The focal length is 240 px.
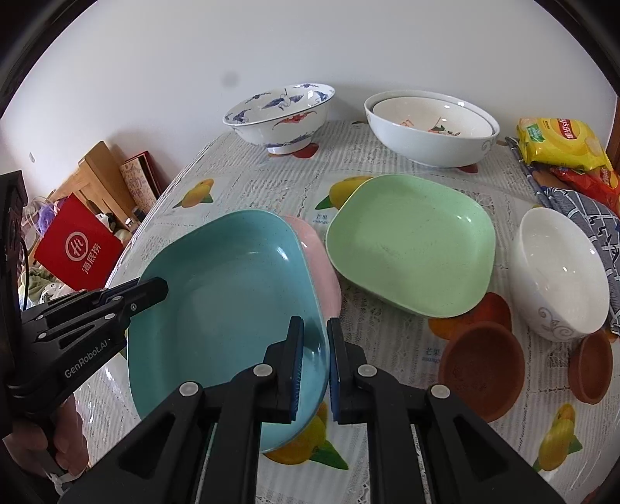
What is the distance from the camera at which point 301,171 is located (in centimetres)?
30.9

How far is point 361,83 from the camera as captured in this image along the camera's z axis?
0.333 meters

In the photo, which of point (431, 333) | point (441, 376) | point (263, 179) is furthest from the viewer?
point (263, 179)

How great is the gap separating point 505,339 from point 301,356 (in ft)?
0.472

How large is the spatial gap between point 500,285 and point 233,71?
56.1cm

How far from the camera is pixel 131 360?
0.390ft

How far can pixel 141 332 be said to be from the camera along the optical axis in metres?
0.135

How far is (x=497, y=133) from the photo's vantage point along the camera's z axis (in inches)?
7.71

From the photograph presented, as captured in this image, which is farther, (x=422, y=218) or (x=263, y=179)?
(x=263, y=179)

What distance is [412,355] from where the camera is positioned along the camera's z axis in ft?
0.527

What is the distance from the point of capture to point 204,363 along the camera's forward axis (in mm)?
141

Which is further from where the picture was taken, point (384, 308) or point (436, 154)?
point (436, 154)

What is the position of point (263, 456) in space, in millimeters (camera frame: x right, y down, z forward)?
(-38, 143, 133)

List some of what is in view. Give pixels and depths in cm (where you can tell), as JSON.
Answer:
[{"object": "blue plate", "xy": [229, 306], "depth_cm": 15.6}, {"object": "green plate", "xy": [411, 240], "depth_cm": 21.6}, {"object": "pink plate", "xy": [322, 264], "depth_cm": 17.4}, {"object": "small white bowl", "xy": [558, 271]}, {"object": "blue-patterned bowl", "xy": [279, 116]}, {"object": "checked cloth", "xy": [581, 217]}]

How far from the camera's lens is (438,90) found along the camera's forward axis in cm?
29.8

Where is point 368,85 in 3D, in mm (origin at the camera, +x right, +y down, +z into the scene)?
(96, -321, 333)

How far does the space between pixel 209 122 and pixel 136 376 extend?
0.553m

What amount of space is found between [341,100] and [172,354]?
464 mm
